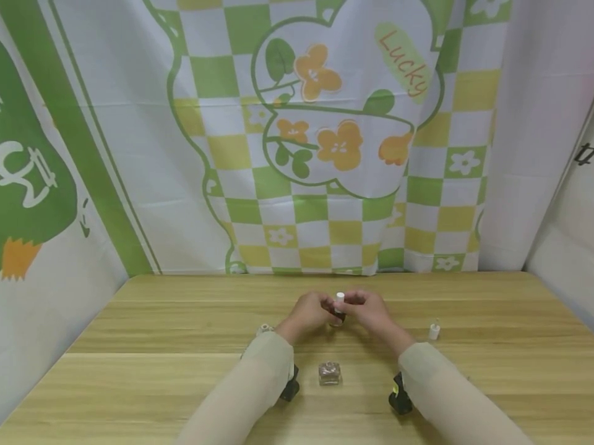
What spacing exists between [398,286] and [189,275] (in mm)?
513

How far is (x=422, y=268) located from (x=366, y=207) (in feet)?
0.871

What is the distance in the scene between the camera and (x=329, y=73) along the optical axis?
0.493m

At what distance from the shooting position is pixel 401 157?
561mm

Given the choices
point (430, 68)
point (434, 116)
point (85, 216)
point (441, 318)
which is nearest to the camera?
point (430, 68)

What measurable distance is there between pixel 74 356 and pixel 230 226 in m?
0.386

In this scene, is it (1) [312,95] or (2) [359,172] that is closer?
(1) [312,95]

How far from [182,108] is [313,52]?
0.808ft

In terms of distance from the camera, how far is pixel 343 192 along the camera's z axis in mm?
606

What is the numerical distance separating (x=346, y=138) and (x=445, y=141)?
19.5cm

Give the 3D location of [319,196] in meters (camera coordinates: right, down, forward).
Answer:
(0.047, -0.059, 0.620)

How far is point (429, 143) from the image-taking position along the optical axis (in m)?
0.577

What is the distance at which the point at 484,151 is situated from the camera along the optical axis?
1.862 ft

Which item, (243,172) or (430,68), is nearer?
(430,68)

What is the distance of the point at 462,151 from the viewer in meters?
0.568

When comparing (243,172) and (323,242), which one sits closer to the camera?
(243,172)

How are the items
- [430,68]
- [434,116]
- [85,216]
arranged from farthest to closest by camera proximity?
[85,216] > [434,116] > [430,68]

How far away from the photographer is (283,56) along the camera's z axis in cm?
50.1

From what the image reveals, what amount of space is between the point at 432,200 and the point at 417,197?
0.032m

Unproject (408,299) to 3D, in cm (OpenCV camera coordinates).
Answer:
(24.4, 18.8, 65.3)

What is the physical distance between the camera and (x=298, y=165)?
23.37 inches

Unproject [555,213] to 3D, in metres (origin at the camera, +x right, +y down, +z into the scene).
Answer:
(0.587, -0.024, 0.658)

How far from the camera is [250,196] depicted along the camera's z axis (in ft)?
2.042
